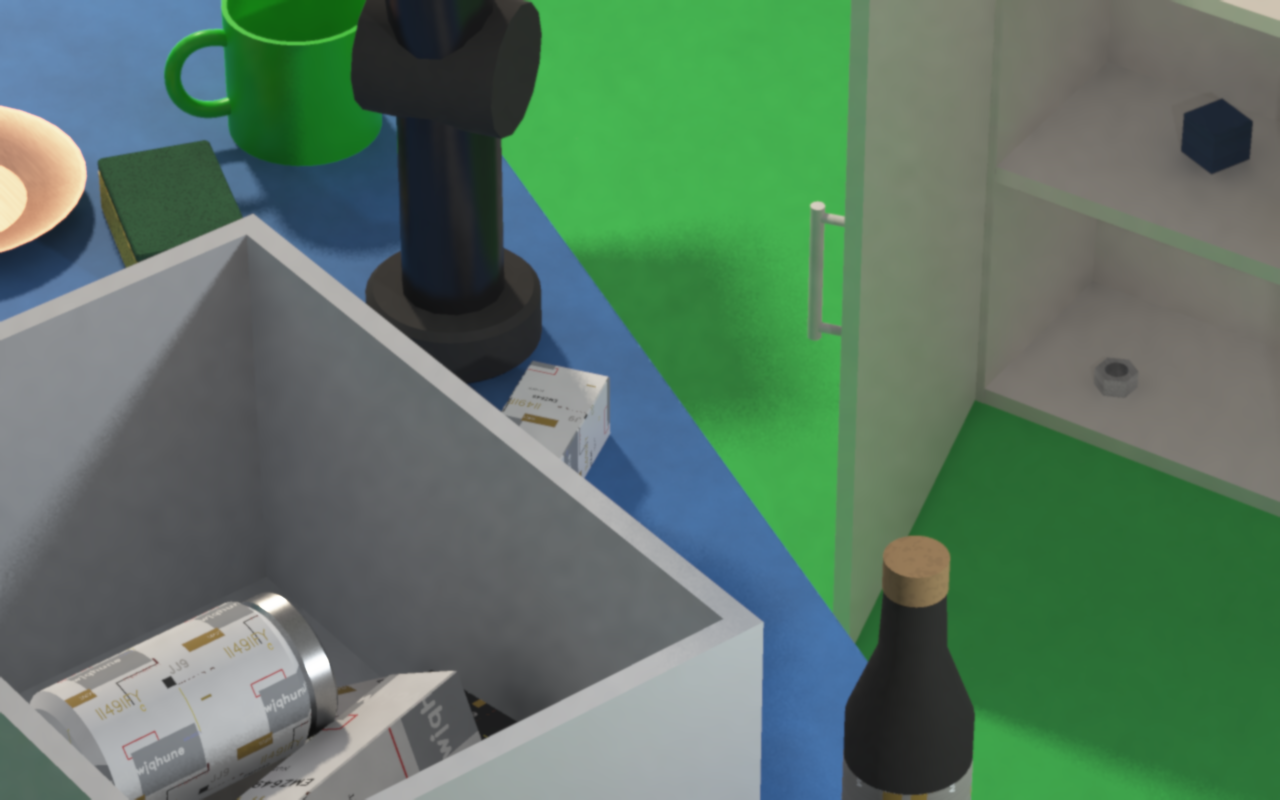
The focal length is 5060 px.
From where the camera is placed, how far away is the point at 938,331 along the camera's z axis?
4102 mm

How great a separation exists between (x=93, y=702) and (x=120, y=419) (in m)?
0.281

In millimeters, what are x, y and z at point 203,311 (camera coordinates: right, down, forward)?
(-215, -44, 2495)

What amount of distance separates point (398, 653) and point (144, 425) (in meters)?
0.170

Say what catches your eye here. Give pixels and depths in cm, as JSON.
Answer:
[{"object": "jar", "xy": [199, 701], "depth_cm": 225.7}, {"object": "mug", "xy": [283, 80], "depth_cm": 288.6}]

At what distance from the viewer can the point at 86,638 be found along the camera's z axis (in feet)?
8.386

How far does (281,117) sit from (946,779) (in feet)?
2.489

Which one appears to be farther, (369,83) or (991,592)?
(991,592)

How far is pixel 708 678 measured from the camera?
7.365ft

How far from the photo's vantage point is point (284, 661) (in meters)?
2.280

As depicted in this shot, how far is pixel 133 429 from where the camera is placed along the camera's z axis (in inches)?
98.59

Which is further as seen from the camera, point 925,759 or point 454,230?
point 454,230

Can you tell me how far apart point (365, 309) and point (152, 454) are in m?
0.156

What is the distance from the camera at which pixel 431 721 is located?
2.308 metres

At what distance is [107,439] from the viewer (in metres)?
2.496

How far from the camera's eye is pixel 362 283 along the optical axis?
283.0cm

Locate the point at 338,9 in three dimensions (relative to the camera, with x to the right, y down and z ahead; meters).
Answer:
(-0.176, -0.228, 2.953)
